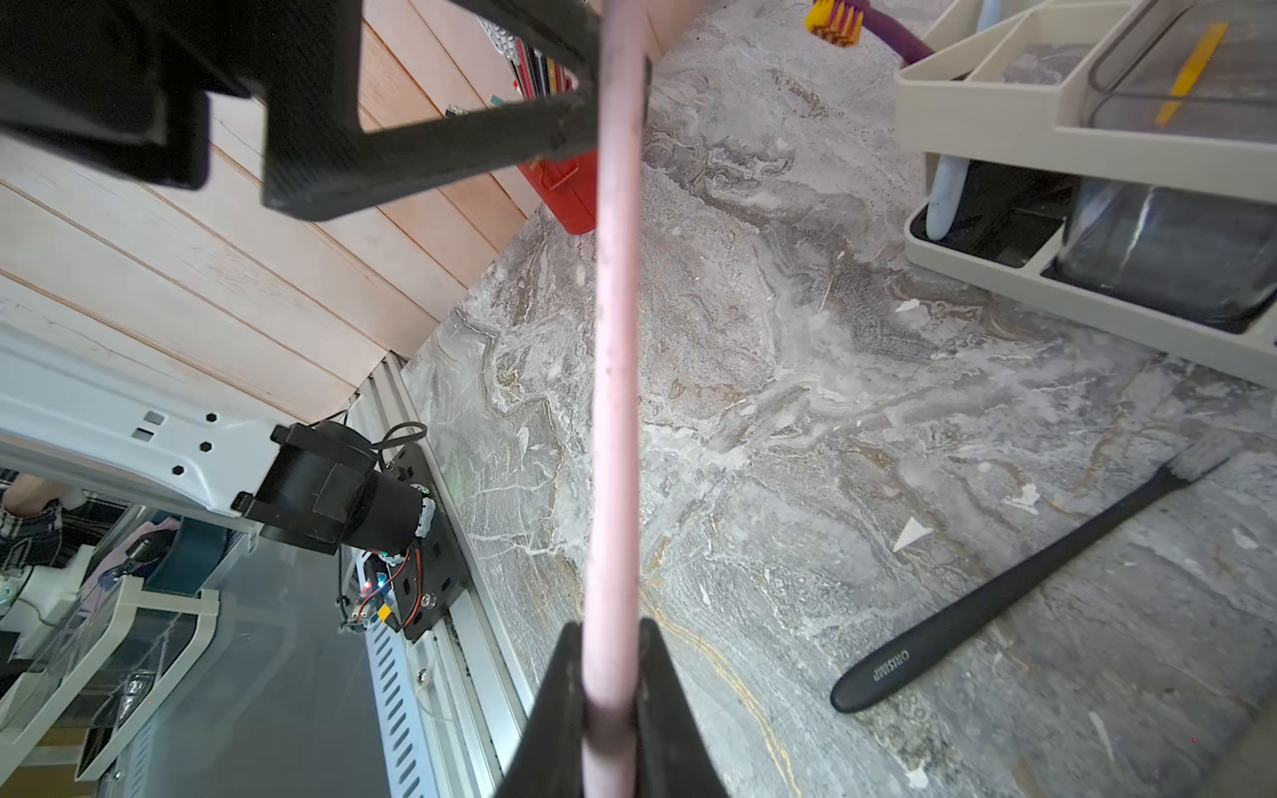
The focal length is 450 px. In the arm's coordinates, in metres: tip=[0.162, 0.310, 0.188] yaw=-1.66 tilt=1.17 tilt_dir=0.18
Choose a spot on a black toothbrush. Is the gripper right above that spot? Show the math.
Black toothbrush: pixel (902, 660)
Where the gripper would land: (810, 701)
Gap right in the picture ~ 0.045 m
Gap up in the picture ~ 0.013 m
Picture right, in the arm's axes = (cos(yaw), sin(yaw)) = (cos(-1.66), sin(-1.66)) = (-0.089, -0.996)
Picture up, in the arm's axes = (-sin(yaw), cos(yaw)) = (0.996, -0.089)
Move = gap right * picture right + gap up * picture up = 0.045 * (-0.089, -0.996) + 0.013 * (0.996, -0.089) = (0.009, -0.046) m
Goal = tip + move = (0.162, 0.310) + (0.009, -0.046) = (0.171, 0.264) m
Distance to move = sqrt(0.009**2 + (-0.046)**2) = 0.047 m
Lined up (within 0.02 m)? 0.047 >= 0.02, so no
